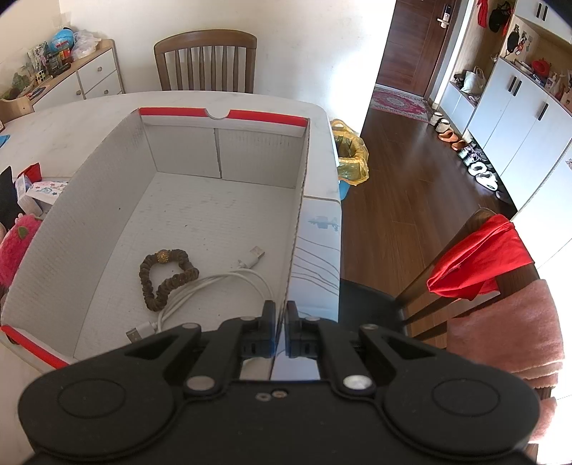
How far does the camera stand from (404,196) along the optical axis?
1437 mm

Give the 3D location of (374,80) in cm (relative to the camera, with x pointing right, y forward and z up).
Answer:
(43.4, 100.1, 75.9)

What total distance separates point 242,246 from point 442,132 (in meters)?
2.47

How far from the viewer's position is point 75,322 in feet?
0.68

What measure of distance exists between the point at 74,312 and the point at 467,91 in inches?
116.53

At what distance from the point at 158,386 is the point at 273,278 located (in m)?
0.22

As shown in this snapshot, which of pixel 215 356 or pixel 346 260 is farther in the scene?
pixel 346 260

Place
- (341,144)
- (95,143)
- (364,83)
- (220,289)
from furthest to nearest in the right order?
(341,144) > (364,83) > (95,143) > (220,289)

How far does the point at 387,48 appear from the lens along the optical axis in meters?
2.01

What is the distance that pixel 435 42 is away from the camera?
5.902 ft

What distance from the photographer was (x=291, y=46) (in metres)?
0.92

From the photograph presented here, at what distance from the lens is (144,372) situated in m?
0.06

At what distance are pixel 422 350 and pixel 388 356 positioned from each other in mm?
13

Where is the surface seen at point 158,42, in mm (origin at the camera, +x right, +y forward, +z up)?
(-508, 789, 850)

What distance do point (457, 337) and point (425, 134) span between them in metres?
2.16

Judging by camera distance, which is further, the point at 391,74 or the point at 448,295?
the point at 391,74

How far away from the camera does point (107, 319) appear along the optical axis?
0.23 meters

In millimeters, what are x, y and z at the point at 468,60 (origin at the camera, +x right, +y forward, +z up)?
(1900, 1667, 1863)

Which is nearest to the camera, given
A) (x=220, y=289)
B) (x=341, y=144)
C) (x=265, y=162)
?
(x=220, y=289)

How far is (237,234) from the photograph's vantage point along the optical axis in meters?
0.29

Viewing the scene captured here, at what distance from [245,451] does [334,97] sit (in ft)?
4.39

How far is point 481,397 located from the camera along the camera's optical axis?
4.2cm

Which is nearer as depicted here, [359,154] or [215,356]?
[215,356]
